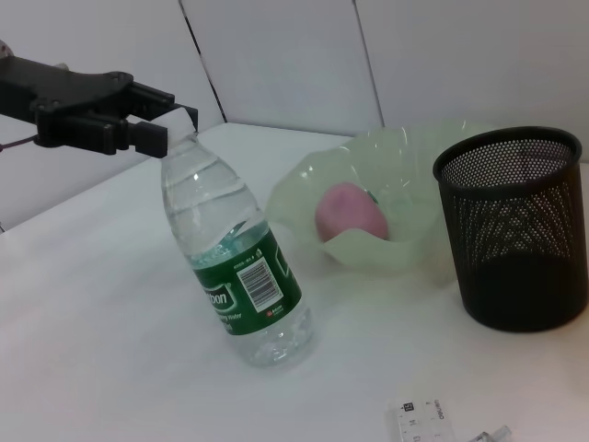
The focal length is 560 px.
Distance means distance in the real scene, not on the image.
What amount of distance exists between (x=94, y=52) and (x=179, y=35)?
14.5 centimetres

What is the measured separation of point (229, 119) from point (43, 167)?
1.042 ft

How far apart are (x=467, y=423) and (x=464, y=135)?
0.291 m

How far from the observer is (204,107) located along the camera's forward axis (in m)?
0.990

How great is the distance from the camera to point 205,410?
0.370m

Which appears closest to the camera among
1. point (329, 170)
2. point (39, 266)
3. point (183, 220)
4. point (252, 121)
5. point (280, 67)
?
point (183, 220)

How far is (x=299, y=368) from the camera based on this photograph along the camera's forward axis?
0.379 m

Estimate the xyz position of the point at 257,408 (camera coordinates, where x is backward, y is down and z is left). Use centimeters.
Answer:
(-35.7, 11.9, 2.8)

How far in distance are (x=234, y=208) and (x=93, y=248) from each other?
1.253 feet

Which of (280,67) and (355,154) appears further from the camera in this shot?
(280,67)

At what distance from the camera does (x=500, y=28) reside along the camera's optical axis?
1.660ft

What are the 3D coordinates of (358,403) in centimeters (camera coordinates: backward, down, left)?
(-33.6, 10.9, -3.5)

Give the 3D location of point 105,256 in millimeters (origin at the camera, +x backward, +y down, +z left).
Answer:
(-641, 39, 223)

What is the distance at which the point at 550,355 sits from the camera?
32.6 centimetres

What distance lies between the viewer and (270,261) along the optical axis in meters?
0.374

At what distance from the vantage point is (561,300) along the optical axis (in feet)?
1.098

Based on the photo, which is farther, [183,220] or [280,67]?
[280,67]

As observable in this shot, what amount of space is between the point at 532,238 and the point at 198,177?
20.0 centimetres

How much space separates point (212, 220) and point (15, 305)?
363 millimetres

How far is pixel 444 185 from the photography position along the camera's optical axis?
0.328 metres

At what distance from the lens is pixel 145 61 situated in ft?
2.988

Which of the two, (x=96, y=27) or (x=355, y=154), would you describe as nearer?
(x=355, y=154)

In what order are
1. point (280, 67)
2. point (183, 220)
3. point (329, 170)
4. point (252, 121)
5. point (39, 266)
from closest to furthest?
point (183, 220)
point (329, 170)
point (39, 266)
point (280, 67)
point (252, 121)
